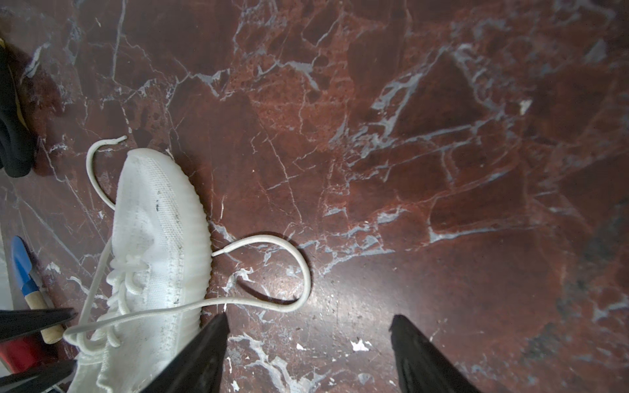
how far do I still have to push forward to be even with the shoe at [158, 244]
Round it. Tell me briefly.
Looking down the gripper's axis, the fingertips are behind the shoe at [158, 244] by 0.09 m.
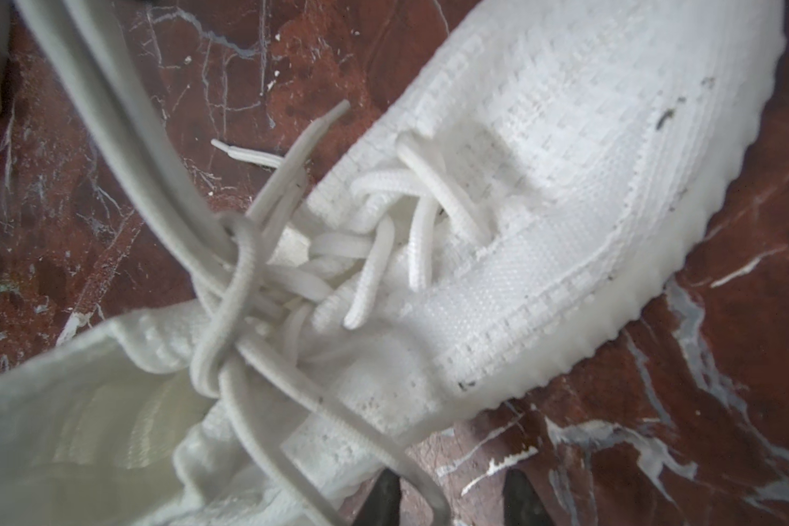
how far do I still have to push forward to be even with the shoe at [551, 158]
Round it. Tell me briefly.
Looking down the gripper's axis, the fingertips are behind the shoe at [551, 158] by 0.04 m.
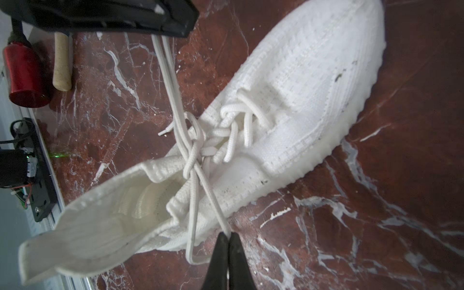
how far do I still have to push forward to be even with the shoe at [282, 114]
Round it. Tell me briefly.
Looking down the gripper's axis, the fingertips are behind the shoe at [282, 114] by 0.04 m.
